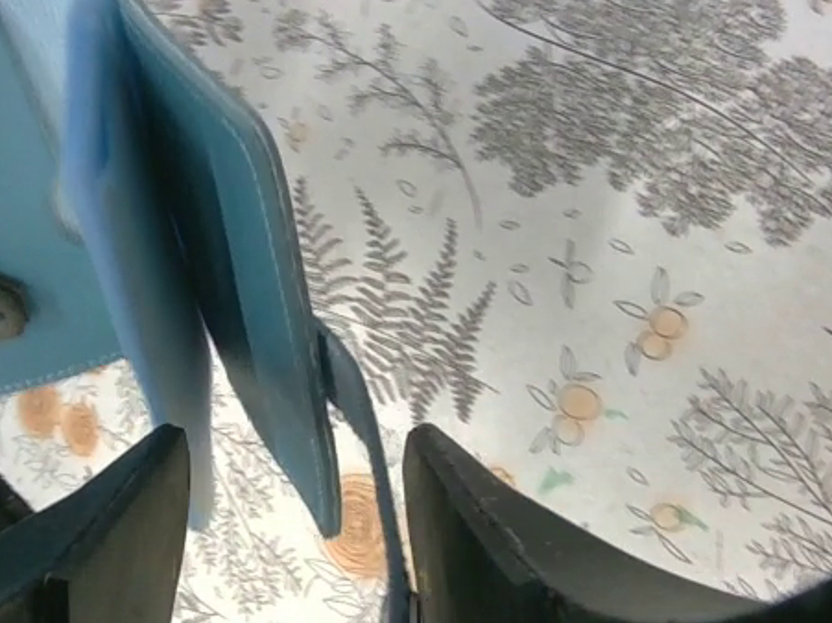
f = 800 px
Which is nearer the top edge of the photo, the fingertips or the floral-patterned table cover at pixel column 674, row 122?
the floral-patterned table cover at pixel column 674, row 122
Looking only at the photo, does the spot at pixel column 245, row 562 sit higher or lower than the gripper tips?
lower
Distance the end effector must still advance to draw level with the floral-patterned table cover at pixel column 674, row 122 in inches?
4.8
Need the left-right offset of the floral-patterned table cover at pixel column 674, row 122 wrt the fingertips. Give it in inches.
right: 4.5
